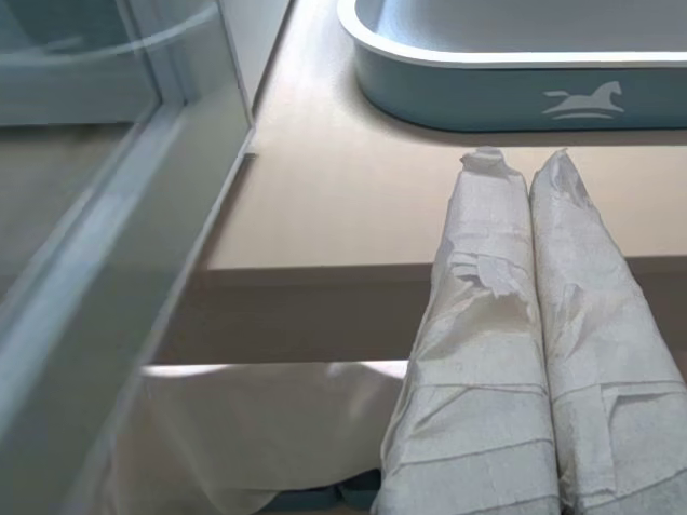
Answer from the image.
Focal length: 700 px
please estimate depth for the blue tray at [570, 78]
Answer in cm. 45.4 centimetres
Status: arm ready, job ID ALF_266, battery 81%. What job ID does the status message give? The job ID is ALF_266.
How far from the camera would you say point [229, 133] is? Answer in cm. 48.5 centimetres
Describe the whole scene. Gripper fingers wrapped in pale, wrinkled tape reach over a light-coloured surface. Ahead of them is a teal tray with a pale rim and a white running-horse logo. A framed, glass-like panel runs along the left side, and there is pale material below the surface.
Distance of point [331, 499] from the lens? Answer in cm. 82.8 centimetres
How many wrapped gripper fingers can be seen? There are two wrapped gripper fingers.
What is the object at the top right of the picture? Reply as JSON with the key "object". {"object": "teal tray"}
